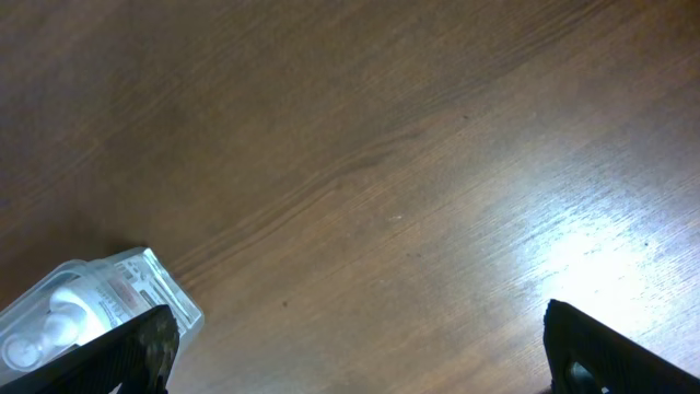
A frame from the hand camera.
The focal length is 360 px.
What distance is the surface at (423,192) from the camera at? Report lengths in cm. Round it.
It's about 36 centimeters away.
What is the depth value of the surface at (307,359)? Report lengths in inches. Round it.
Estimated at 15 inches.
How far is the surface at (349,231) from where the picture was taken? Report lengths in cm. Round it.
It's about 37 centimeters away.
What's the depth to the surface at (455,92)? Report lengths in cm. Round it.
About 35 centimeters from the camera.
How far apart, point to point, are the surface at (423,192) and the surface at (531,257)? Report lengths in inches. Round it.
Around 5 inches.
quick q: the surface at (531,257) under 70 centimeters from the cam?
yes
